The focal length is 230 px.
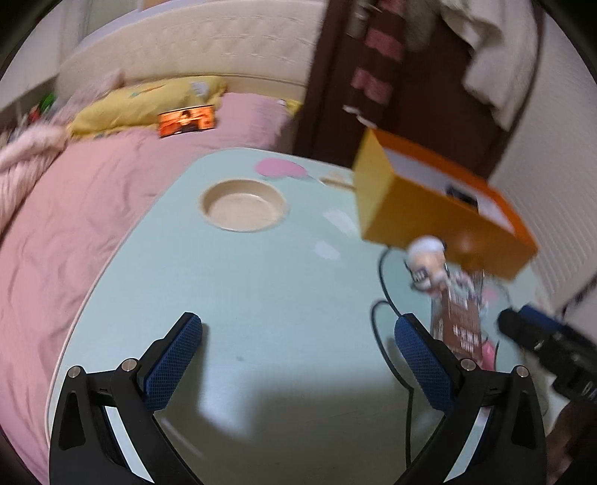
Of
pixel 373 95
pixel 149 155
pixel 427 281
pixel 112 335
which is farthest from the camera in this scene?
pixel 373 95

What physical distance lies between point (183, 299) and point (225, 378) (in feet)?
0.177

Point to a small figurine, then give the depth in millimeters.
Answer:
(425, 265), 155 millimeters

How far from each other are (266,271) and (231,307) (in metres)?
0.035

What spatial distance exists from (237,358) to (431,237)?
0.176m

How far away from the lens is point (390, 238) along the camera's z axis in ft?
0.610

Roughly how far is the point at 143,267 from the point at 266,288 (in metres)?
0.087

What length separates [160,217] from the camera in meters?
0.165

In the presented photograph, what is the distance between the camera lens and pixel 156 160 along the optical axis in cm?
40.6

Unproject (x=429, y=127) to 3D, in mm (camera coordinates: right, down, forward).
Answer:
(473, -438, 637)

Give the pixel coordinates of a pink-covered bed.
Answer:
(93, 209)

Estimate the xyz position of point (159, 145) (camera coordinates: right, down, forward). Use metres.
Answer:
(-0.342, -0.260, 0.452)

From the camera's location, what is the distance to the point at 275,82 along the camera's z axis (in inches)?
25.91

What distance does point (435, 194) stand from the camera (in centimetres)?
14.5

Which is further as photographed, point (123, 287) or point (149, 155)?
point (149, 155)

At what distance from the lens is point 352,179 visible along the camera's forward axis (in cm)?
26.6

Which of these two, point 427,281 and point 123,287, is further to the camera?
point 427,281

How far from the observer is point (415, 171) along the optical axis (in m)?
0.255

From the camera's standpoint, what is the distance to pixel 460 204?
0.147 meters
